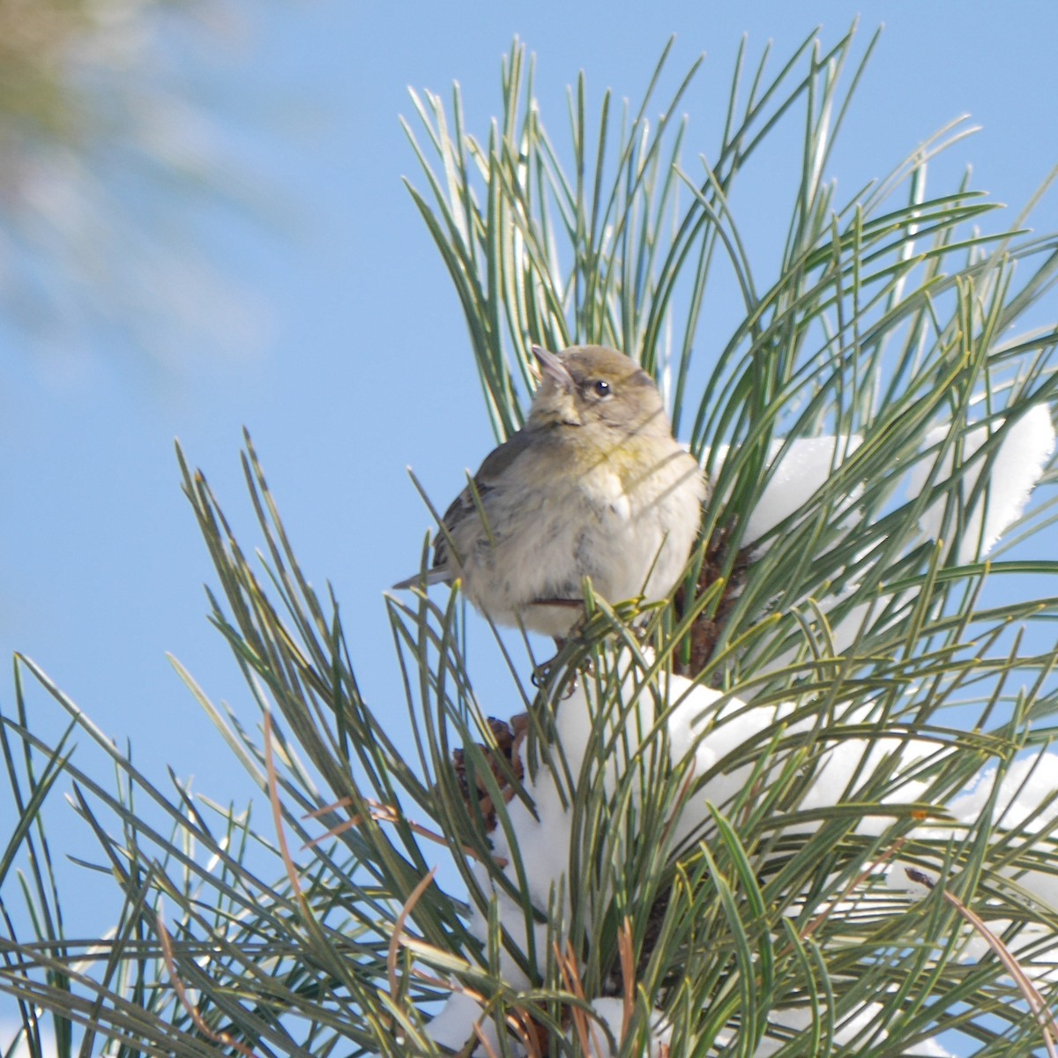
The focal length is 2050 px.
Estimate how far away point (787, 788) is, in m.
0.37
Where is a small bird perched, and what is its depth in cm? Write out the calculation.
Position in the image: (573, 499)
Opposite edges: (487, 615), (656, 387)
Size in the image = sqrt((656 - 487)**2 + (615 - 387)**2) = 284 px
True size ~ 7.2 cm
Distance from the camera = focal length * true size / size in the image = 2050 * 7.2 / 284 = 52.0 cm
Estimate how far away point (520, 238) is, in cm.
46.3
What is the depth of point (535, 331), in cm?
46.3
